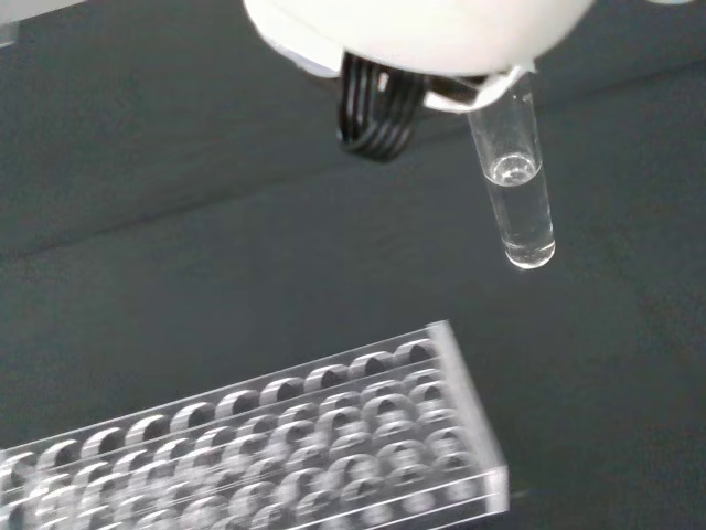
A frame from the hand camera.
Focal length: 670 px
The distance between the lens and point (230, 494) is 38 cm.
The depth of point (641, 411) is 38 cm.
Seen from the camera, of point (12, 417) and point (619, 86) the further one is point (619, 86).
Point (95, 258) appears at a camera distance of 50 cm.
